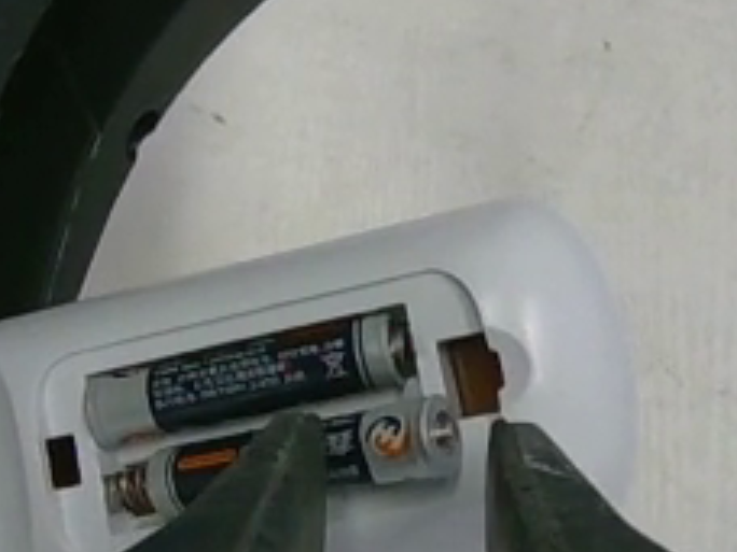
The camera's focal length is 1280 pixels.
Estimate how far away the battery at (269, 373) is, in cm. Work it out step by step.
True size ~ 4.4 cm
Endpoints: (85, 413), (407, 344)
Apparent size = sqrt((407 - 85)**2 + (413 - 344)**2) = 329 px
Depth = focal length * true size / apparent size = 1280 * 4.4 / 329 = 17.1 cm
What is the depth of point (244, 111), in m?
0.39
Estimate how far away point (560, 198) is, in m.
0.41
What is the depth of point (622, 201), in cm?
41.7
